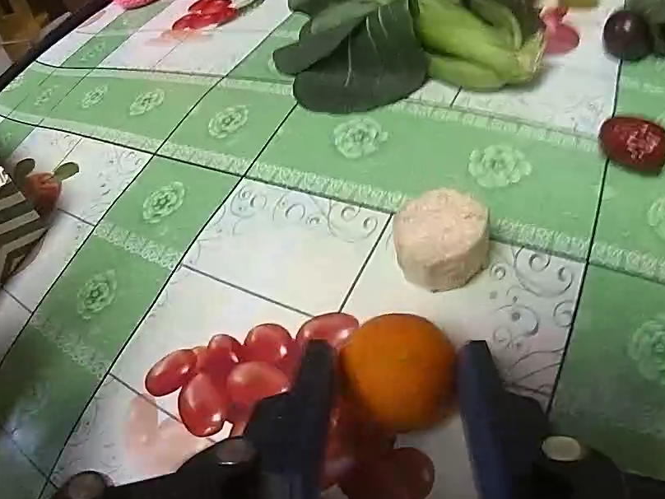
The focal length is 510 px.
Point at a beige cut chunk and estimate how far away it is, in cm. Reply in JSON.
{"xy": [442, 231], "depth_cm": 14.4}
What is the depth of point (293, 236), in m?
0.175
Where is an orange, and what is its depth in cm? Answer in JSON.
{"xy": [396, 361], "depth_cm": 11.1}
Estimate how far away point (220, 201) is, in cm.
19.2
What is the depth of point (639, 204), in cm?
16.2
